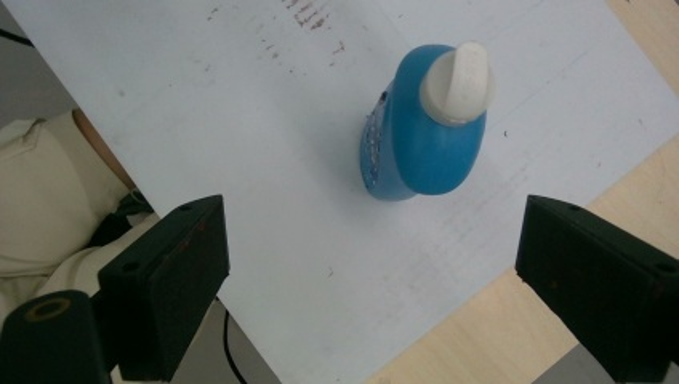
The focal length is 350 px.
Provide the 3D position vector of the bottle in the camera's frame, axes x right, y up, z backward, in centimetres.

(4.4, 3.5, -17.7)

